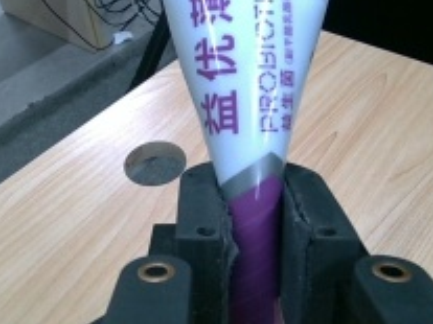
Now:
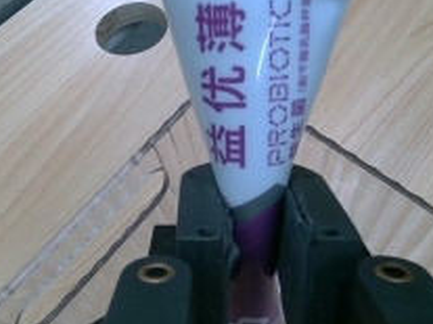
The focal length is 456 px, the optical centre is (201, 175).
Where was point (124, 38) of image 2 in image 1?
[147, 170]
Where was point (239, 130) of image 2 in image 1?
moved
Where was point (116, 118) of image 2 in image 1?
[141, 241]
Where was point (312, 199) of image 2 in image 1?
on the gripper
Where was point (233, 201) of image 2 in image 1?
moved
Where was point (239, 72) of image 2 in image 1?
moved
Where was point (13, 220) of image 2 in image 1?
out of view
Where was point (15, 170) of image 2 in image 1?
[51, 284]
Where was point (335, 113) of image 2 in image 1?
hidden
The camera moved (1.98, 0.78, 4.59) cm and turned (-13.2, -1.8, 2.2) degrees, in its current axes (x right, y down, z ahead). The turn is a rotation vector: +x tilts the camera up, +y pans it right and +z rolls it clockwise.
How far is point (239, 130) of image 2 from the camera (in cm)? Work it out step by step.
Match in image 1: it moved, so can't triangulate
Depth: about 8.3 cm
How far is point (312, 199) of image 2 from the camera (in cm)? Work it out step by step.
Match in image 1: it moves with the camera, so can't triangulate
Depth: about 8.8 cm
